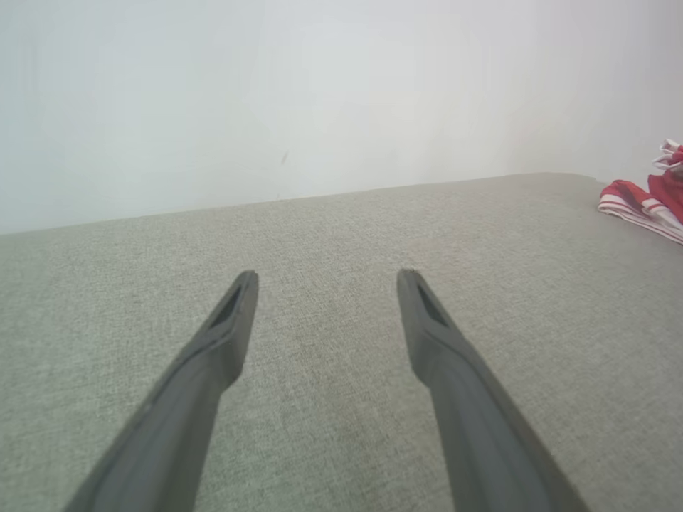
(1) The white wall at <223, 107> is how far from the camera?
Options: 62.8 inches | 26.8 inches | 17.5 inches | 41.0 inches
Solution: 17.5 inches
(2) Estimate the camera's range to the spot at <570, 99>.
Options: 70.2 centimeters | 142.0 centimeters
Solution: 70.2 centimeters
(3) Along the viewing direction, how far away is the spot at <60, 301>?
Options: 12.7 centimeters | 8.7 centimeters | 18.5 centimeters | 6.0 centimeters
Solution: 18.5 centimeters
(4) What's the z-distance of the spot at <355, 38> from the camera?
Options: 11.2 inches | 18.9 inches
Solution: 18.9 inches
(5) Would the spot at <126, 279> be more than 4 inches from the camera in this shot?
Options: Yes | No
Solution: Yes
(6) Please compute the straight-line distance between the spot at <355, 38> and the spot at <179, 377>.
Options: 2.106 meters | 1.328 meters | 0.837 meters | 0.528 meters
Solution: 0.528 meters
